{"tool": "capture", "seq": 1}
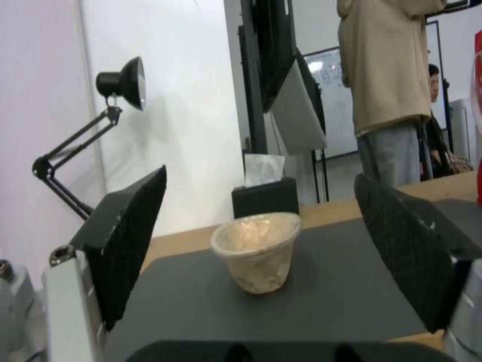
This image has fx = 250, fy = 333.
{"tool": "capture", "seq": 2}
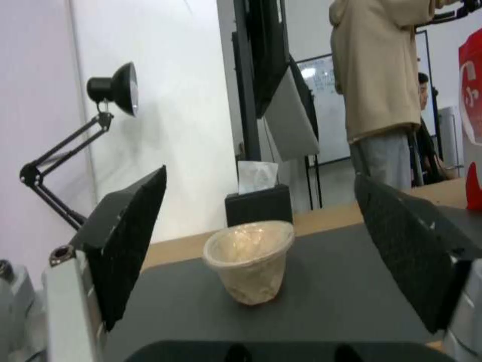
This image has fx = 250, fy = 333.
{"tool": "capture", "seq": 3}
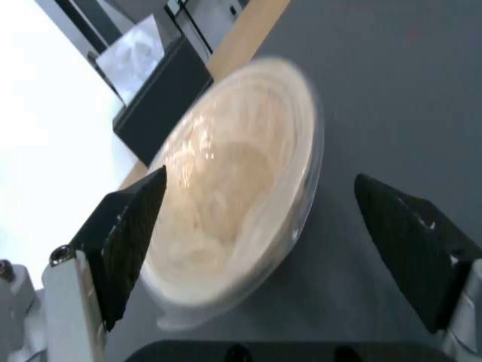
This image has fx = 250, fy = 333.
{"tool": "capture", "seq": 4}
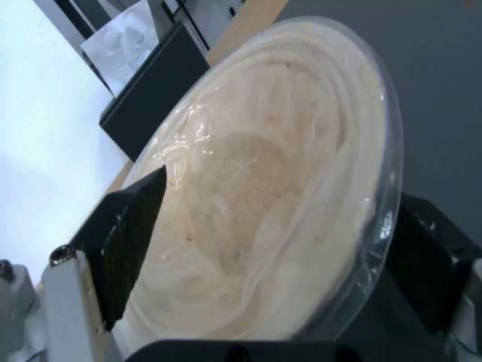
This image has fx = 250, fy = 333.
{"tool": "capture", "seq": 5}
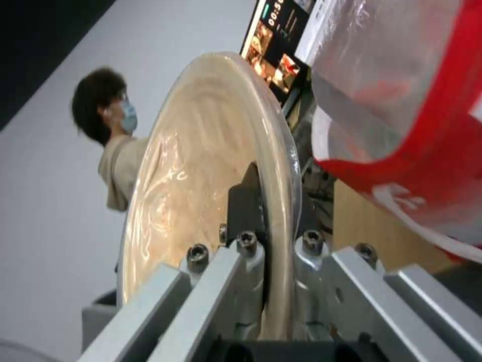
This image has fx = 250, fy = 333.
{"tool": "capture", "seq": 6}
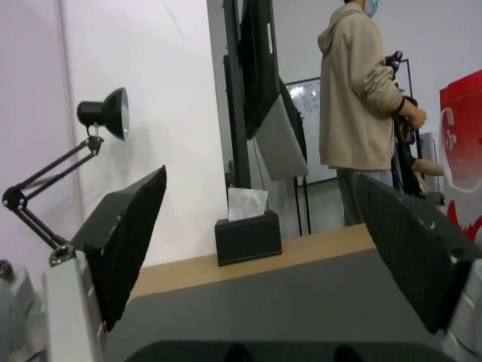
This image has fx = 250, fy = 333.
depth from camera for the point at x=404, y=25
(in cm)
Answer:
Close to 311.2 cm.
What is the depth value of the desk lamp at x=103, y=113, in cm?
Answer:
Around 71.6 cm.
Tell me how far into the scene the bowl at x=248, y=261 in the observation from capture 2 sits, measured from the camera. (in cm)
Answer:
I'd say 31.2 cm.
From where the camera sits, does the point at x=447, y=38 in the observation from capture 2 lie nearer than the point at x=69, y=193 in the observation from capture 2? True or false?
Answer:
false
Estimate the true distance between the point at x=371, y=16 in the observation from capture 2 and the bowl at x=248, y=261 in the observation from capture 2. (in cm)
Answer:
They're about 128.5 cm apart.
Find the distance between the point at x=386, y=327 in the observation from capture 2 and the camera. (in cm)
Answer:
Close to 28.9 cm.
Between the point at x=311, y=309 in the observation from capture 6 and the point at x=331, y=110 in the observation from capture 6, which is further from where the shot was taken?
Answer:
The point at x=331, y=110 in the observation from capture 6 is further.
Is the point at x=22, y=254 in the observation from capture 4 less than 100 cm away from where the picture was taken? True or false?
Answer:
true
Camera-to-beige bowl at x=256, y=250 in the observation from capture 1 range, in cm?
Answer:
Maybe 31.7 cm.
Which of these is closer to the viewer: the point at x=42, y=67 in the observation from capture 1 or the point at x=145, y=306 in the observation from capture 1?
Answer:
Should be the point at x=145, y=306 in the observation from capture 1.
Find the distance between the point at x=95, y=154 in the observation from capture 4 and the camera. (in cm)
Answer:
Approximately 54.4 cm.
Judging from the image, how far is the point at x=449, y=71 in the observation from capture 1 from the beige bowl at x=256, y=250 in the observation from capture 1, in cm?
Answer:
Roughly 376.1 cm in a straight line.
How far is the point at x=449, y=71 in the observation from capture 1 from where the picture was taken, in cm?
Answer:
About 290.6 cm from the camera.
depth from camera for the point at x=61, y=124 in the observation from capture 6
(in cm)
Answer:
Roughly 86.8 cm.
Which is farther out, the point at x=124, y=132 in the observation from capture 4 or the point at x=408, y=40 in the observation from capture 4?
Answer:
The point at x=124, y=132 in the observation from capture 4 sits farther back.
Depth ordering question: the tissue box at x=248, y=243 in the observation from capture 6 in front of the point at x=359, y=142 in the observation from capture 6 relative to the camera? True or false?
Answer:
true
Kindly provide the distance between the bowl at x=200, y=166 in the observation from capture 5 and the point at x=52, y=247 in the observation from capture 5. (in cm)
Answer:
Roughly 290.1 cm in a straight line.
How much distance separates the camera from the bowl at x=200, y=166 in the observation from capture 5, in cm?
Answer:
Depth: 20.3 cm.
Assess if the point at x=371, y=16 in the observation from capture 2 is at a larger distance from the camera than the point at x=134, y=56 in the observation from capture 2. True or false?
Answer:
true
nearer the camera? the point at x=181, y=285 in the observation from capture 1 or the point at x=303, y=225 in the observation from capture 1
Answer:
It's the point at x=181, y=285 in the observation from capture 1.
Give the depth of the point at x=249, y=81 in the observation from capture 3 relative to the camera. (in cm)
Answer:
21.5 cm, roughly.
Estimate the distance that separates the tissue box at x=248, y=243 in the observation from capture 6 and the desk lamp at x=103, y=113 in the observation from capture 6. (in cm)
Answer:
Somewhere around 52.0 cm.
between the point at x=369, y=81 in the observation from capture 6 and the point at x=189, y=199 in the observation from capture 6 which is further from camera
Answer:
Farther: the point at x=369, y=81 in the observation from capture 6
